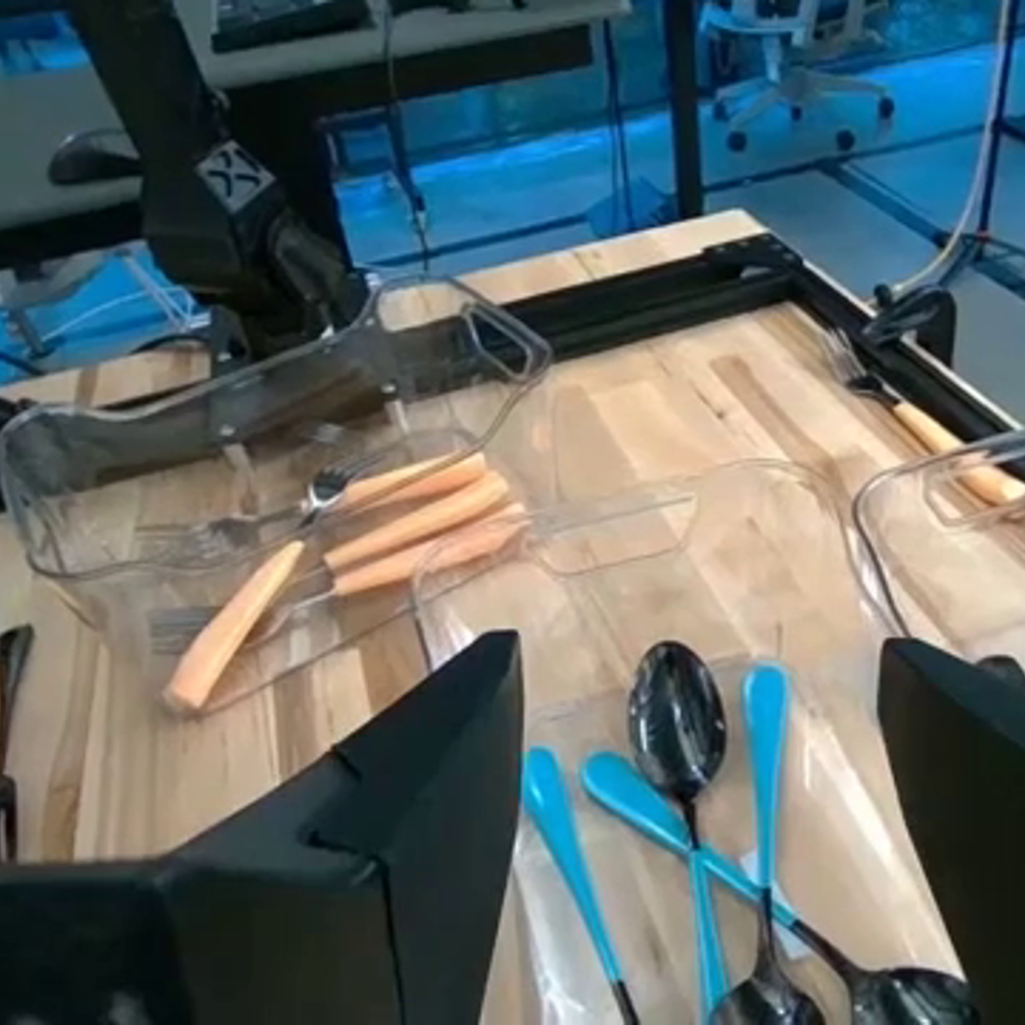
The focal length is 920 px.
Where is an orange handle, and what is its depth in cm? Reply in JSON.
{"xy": [217, 642], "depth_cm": 45.7}
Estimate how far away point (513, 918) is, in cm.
35.2
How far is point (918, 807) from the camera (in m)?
0.094
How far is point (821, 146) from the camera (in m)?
3.350
